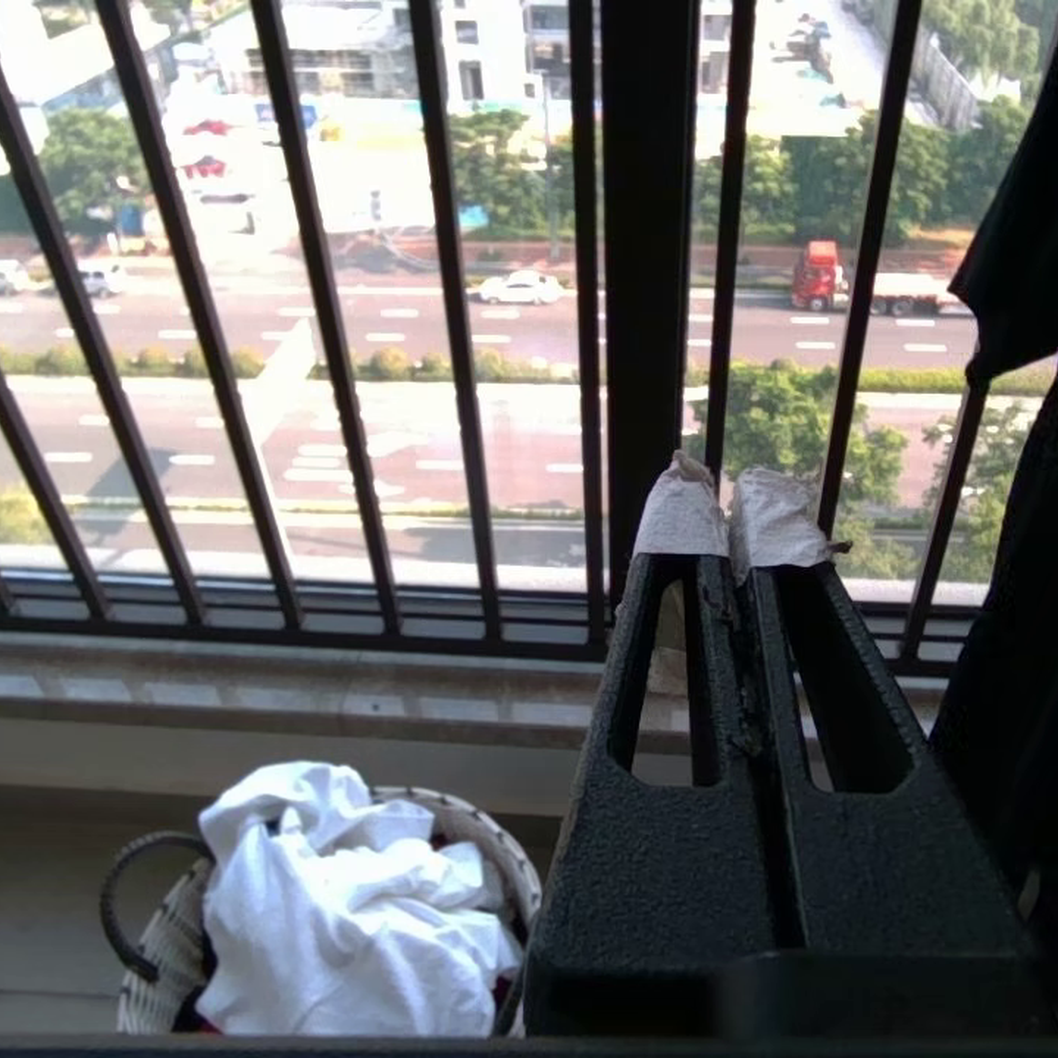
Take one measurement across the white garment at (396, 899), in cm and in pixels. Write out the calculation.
Actual size ≈ 27.9 cm
Edge pixels: (207, 897), (504, 901)
Apparent size = sqrt((504 - 207)^2 + (901 - 897)^2) = 297 px
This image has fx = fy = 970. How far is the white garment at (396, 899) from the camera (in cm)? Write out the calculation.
Distance from the camera = focal length * actual size / apparent size = 970 * 27.9 / 297 = 91.1 cm
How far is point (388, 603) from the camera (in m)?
1.19
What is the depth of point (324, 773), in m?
1.00
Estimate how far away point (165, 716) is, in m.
1.21
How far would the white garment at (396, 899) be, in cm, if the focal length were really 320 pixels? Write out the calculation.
Distance from the camera = focal length * actual size / apparent size = 320 * 27.9 / 297 = 30.1 cm
